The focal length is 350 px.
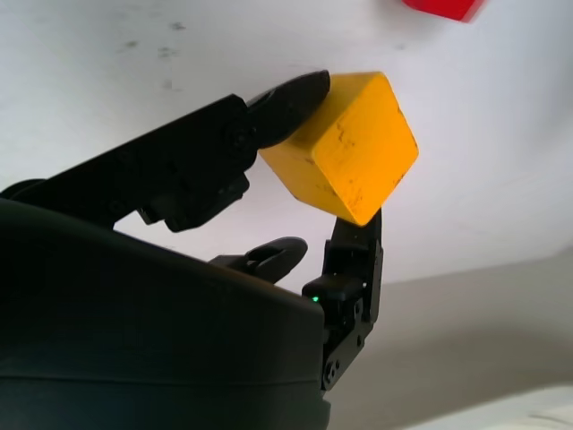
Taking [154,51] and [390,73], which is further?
[390,73]

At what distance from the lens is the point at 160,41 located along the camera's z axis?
217 mm

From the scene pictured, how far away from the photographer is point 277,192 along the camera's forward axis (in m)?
0.380

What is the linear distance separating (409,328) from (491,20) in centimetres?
72.2

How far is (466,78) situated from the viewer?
0.983 feet

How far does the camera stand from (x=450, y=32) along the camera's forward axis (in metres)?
0.258

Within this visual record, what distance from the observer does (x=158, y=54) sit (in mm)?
223

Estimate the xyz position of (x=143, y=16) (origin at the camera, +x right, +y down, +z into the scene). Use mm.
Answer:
(-87, -116, 202)

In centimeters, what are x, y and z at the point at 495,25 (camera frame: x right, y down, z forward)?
(15.1, -14.3, 26.2)

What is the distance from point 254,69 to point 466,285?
30.74 inches

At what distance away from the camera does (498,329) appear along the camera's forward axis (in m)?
0.862

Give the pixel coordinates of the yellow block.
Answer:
[346,149]

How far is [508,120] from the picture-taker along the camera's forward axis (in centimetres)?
36.1

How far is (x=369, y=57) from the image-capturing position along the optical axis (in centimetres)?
26.0

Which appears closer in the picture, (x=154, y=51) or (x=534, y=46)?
(x=154, y=51)

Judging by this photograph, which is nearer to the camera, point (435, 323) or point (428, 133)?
point (428, 133)

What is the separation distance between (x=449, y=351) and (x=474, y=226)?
42.9cm

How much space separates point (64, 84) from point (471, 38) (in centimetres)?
29.2
